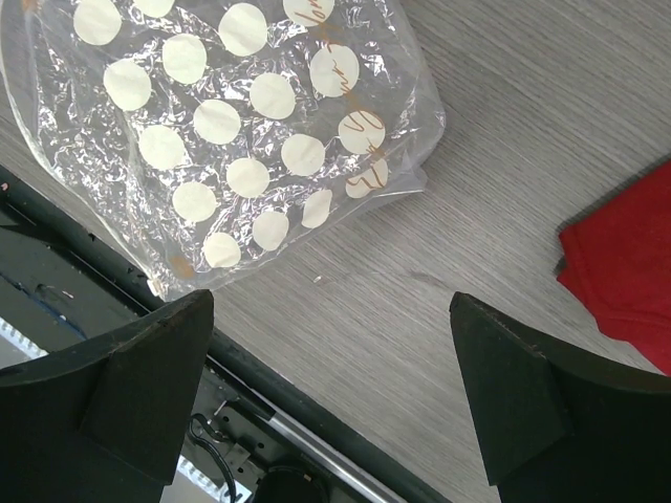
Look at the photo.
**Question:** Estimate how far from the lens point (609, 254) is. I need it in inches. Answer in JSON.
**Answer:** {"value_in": 10.0}

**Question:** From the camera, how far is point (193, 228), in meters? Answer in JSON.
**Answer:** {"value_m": 0.239}

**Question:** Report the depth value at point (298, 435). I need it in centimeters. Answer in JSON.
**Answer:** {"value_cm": 36.9}

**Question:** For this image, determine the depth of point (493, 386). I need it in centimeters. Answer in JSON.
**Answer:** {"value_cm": 10.8}

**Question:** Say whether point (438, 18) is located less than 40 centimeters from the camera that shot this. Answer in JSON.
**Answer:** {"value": true}

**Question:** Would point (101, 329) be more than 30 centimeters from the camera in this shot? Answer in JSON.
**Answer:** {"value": true}

